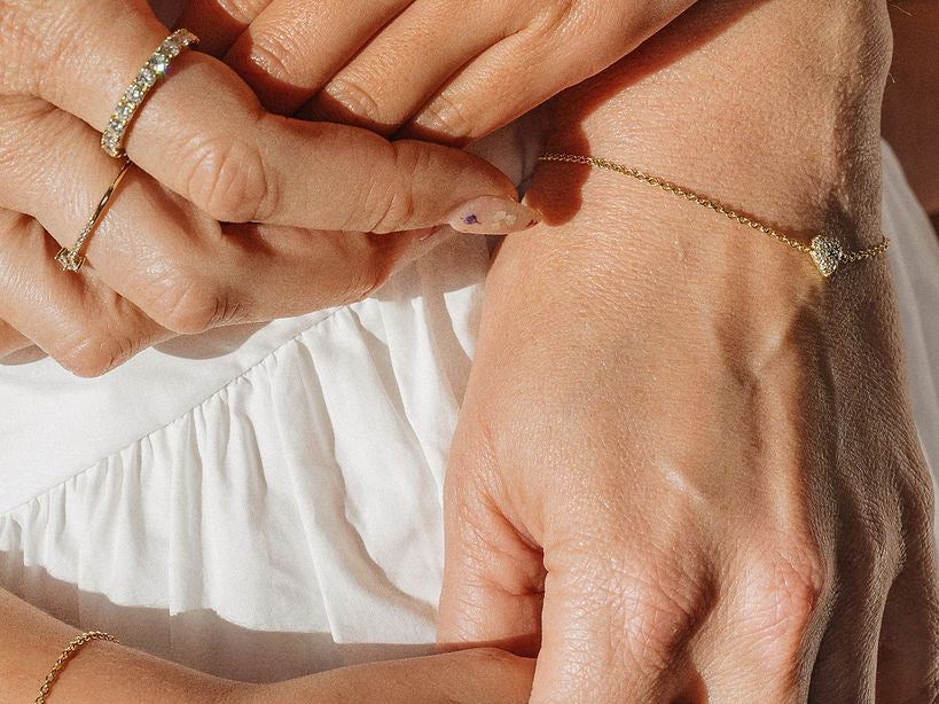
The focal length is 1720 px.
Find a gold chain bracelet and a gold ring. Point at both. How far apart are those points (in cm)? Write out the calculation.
Gold chain bracelet: pixel (810, 249), depth ≈ 28.5 cm
Gold ring: pixel (143, 88), depth ≈ 23.6 cm
Gap across the image ≈ 10.1 cm
Depth gap = 28.5 - 23.6 = 4.9 cm
Straight-line distance = √(gap across the image² + depth gap²) = √(10.1² + 4.9²) = 11.2 cm
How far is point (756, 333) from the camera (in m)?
0.28
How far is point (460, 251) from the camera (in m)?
0.30
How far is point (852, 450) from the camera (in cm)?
28.0
